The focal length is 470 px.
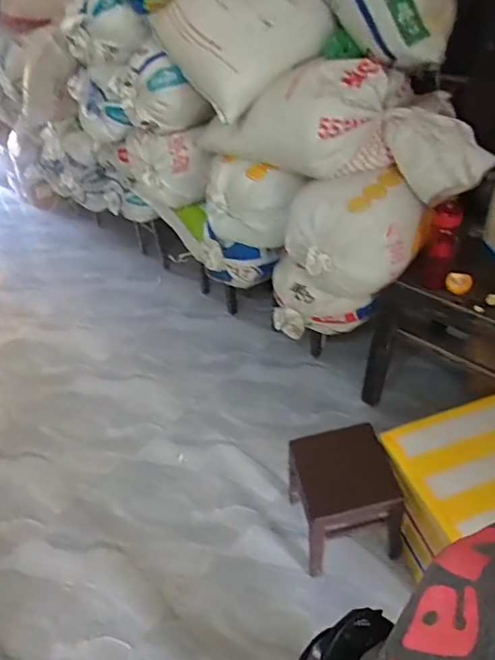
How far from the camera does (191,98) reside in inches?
59.18

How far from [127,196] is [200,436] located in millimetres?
1131

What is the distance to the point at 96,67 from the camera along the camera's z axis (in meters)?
1.822

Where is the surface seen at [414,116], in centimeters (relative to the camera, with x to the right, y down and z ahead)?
(42.7, -54.6, 121.2)

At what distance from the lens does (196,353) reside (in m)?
2.078

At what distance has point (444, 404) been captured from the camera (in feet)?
5.889

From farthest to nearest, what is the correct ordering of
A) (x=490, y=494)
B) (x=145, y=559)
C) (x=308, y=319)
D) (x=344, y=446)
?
(x=308, y=319), (x=145, y=559), (x=344, y=446), (x=490, y=494)

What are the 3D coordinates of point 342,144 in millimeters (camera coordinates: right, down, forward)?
(261, -505, 1294)

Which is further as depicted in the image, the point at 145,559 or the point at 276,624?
the point at 145,559

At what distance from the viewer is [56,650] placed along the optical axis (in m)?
1.267

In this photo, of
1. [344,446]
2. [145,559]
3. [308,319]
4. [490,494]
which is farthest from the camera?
[308,319]

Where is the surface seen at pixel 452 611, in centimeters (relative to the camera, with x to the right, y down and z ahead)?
(12.7, 17.4, 29.4)

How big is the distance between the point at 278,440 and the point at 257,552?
1.326 ft

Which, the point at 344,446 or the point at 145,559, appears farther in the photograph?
the point at 145,559

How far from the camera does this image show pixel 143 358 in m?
2.080

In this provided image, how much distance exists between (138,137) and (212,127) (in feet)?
1.519

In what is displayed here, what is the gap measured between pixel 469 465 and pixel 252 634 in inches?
28.41

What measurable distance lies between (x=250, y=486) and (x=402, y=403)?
0.654m

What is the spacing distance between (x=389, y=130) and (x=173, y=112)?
70.8cm

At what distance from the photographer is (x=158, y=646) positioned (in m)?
1.258

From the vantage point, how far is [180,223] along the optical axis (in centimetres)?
192.7

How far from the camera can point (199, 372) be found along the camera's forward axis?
6.564 ft
